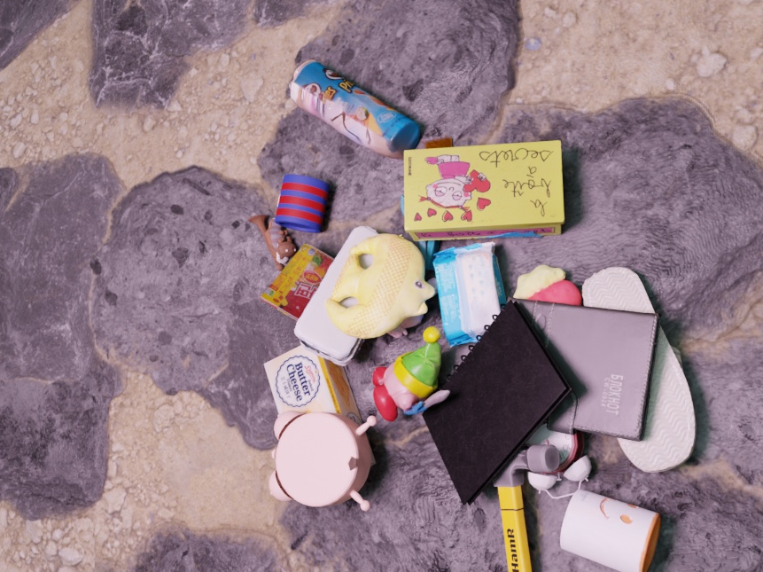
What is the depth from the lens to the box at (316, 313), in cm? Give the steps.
Edge pixels: (377, 232), (309, 347)
True size across the line of sight: about 20.2 cm
Size in the image = sqrt((377 - 309)^2 + (347 - 232)^2) = 134 px
Focal length: about 810 px
Distance from the camera = focal length * true size / size in the image = 810 * 20.2 / 134 = 122.1 cm
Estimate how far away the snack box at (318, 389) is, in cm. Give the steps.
Edge pixels: (264, 364), (362, 421)
True size across the line of sight: about 17.2 cm
Size in the image = sqrt((362 - 264)^2 + (421 - 364)^2) = 113 px
Distance from the camera = focal length * true size / size in the image = 810 * 17.2 / 113 = 123.3 cm
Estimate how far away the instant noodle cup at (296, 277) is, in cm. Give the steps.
Edge pixels: (318, 248), (278, 309)
True size across the line of sight: about 11.3 cm
Size in the image = sqrt((318 - 278)^2 + (309 - 248)^2) = 73 px
Distance from the camera = focal length * true size / size in the image = 810 * 11.3 / 73 = 125.4 cm
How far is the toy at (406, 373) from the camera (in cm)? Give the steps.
Edge pixels: (372, 381), (442, 359)
True size across the line of sight: about 10.3 cm
Size in the image = sqrt((442 - 372)^2 + (381 - 359)^2) = 73 px
Distance from the camera = focal length * true size / size in the image = 810 * 10.3 / 73 = 114.3 cm
